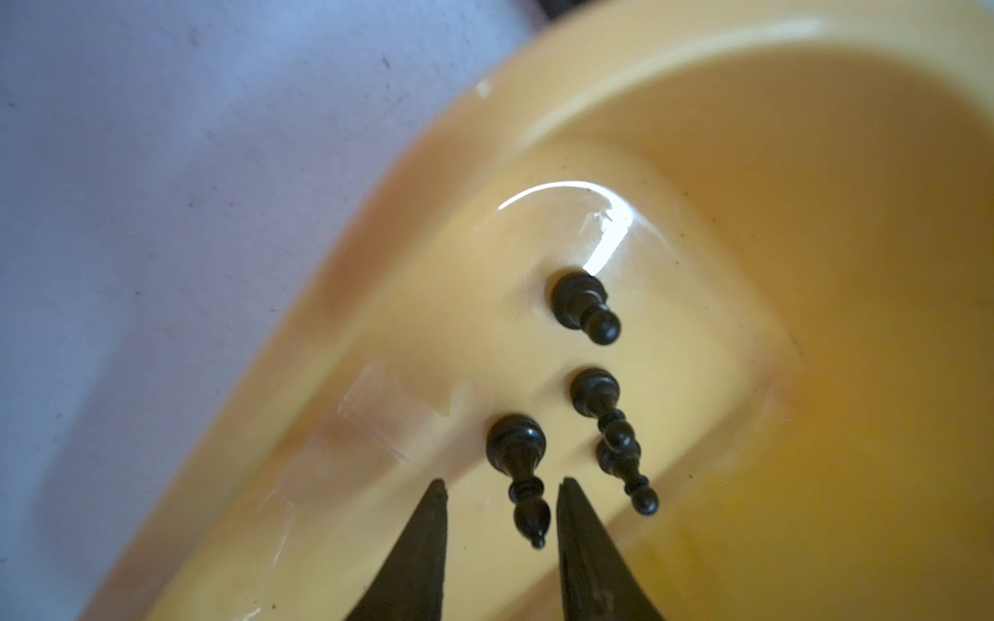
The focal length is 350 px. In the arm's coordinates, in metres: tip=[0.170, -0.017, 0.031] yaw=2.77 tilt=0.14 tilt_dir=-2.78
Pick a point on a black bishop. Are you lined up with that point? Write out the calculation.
Black bishop: at (519, 467)
Where the gripper would land: (490, 457)
Error right in the image: about 0.008 m
Error up in the image: about 0.002 m
Image right, in the arm's axes = (cos(yaw), sin(yaw)) = (cos(2.77), sin(2.77)) = (-0.932, 0.363)
Image up, in the arm's axes = (-sin(yaw), cos(yaw)) = (-0.363, -0.932)
Move = error right * image right + error up * image up = 0.008 * (-0.932, 0.363) + 0.002 * (-0.363, -0.932) = (-0.008, 0.001) m
Target = tip + move = (0.170, -0.017) + (-0.008, 0.001) = (0.162, -0.016) m
Length of the move = sqrt((-0.008)^2 + 0.001^2) = 0.008 m
Lined up (within 0.02 m)? 0.008 < 0.02, so yes
